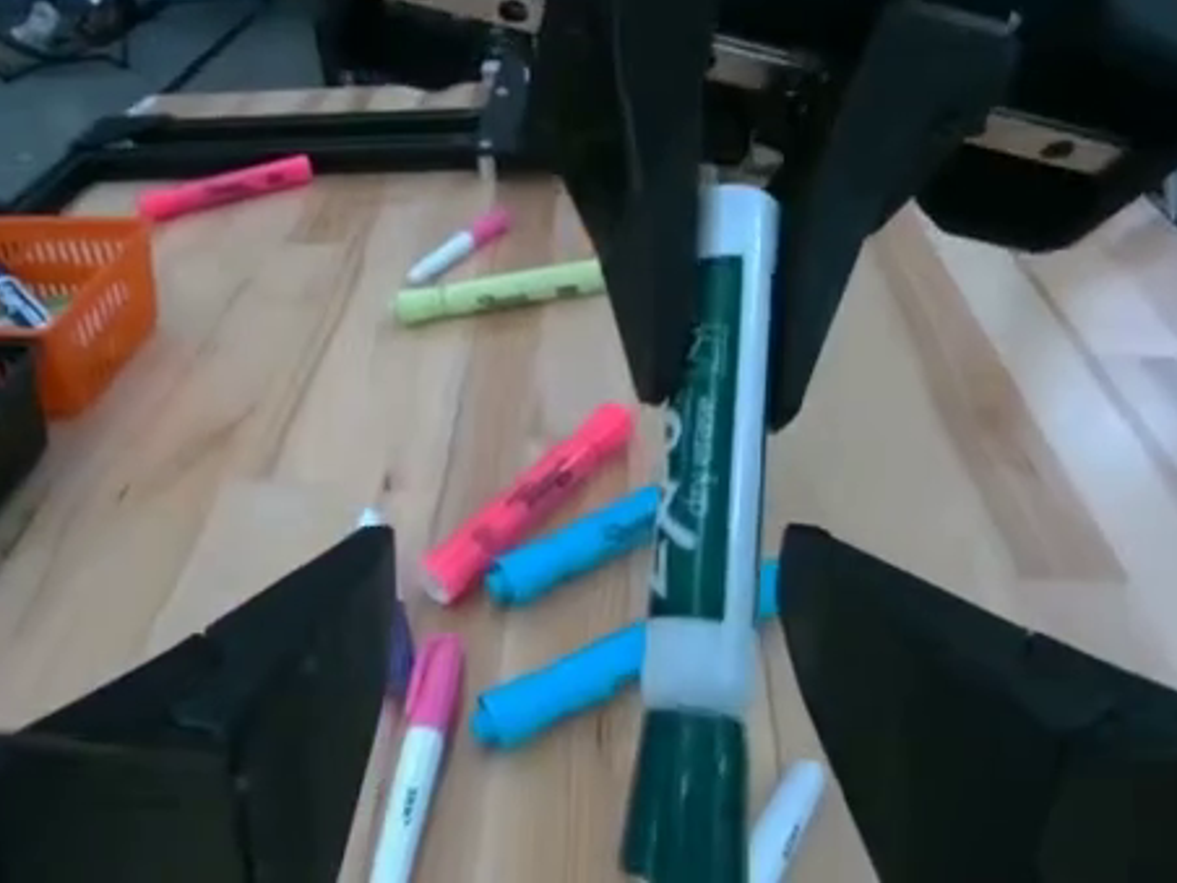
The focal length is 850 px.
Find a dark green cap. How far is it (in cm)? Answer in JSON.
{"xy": [686, 808], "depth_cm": 11.4}
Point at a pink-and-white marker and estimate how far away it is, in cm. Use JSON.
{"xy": [490, 227], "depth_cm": 52.4}
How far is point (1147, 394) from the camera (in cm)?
37.7
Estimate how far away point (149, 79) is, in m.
3.559
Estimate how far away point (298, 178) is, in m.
0.606
